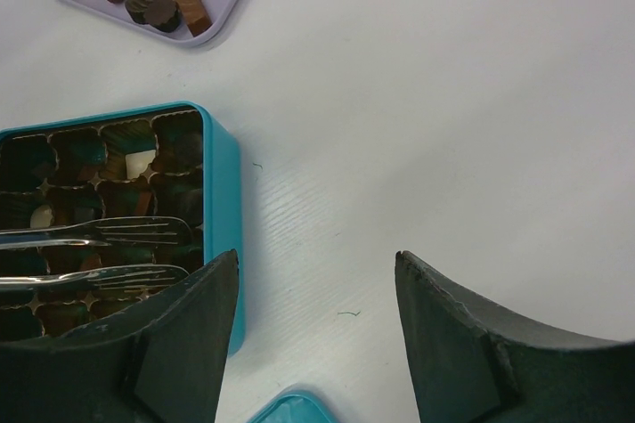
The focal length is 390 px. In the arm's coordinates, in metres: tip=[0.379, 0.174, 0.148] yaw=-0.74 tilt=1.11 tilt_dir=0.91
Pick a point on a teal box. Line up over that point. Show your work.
Teal box: at (220, 227)
Where the gripper would land: (344, 277)
Gap right in the image ≈ -0.081 m
Gap up in the image ≈ 0.031 m
Image right, in the arm's axes = (cos(yaw), sin(yaw)) = (cos(-0.74), sin(-0.74)) = (0.738, -0.674)
Image up, in the arm's axes = (-sin(yaw), cos(yaw)) = (0.674, 0.738)
Move = gap right × image right + gap up × image up = -0.081 × (0.738, -0.674) + 0.031 × (0.674, 0.738) = (-0.039, 0.077) m
Target = tip + move = (0.379, 0.174) + (-0.039, 0.077) = (0.340, 0.251) m
Distance to move = √((-0.039)² + 0.077²) = 0.086 m
Lined up before the move (within 0.02 m)? 0.086 ≥ 0.02, so no
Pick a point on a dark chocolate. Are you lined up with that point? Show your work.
Dark chocolate: at (162, 21)
Where the gripper would land: (344, 277)
Gap right in the image ≈ -0.153 m
Gap up in the image ≈ 0.216 m
Image right, in the arm's axes = (cos(yaw), sin(yaw)) = (cos(-0.74), sin(-0.74)) = (0.738, -0.674)
Image up, in the arm's axes = (-sin(yaw), cos(yaw)) = (0.674, 0.738)
Move = gap right × image right + gap up × image up = -0.153 × (0.738, -0.674) + 0.216 × (0.674, 0.738) = (0.033, 0.263) m
Target = tip + move = (0.379, 0.174) + (0.033, 0.263) = (0.412, 0.437) m
Distance to move = √(0.033² + 0.263²) = 0.265 m
Lined up (within 0.02 m)? 0.265 ≥ 0.02, so no
